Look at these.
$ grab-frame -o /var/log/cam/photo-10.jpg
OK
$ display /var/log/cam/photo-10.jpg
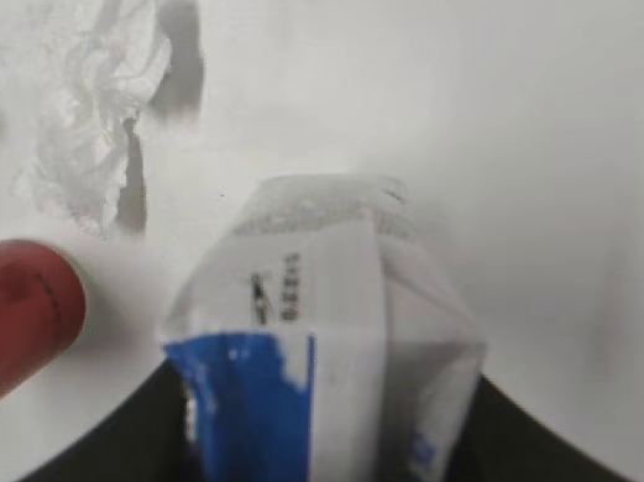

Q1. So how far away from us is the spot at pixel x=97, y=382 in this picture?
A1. Roughly 27.4 centimetres.

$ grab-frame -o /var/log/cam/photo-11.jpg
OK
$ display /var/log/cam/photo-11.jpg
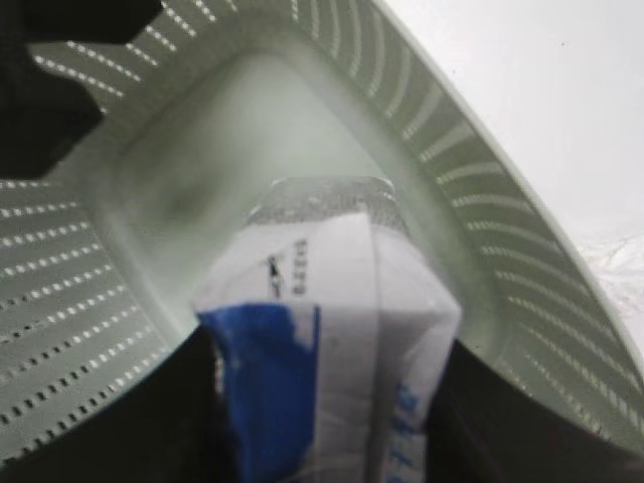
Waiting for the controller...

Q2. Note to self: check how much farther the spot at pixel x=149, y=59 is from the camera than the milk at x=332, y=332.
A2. Roughly 16.7 centimetres.

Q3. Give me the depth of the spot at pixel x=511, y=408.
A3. Roughly 7.1 centimetres.

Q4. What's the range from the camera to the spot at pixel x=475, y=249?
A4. Roughly 25.6 centimetres.

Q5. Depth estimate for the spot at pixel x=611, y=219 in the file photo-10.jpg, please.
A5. Roughly 24.5 centimetres.

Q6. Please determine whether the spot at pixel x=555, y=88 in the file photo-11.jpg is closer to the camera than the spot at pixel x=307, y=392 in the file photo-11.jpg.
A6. No.

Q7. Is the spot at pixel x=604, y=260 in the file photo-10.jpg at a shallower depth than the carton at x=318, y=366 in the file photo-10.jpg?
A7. No.

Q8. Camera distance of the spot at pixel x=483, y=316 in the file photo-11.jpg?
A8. Roughly 25.8 centimetres.

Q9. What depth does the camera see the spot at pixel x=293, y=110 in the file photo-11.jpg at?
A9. Roughly 26.0 centimetres.

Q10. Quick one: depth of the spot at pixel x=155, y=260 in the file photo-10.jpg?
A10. Roughly 26.1 centimetres.

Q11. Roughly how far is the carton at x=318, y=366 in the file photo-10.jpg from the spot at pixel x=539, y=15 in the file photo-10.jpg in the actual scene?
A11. Roughly 20.6 centimetres.

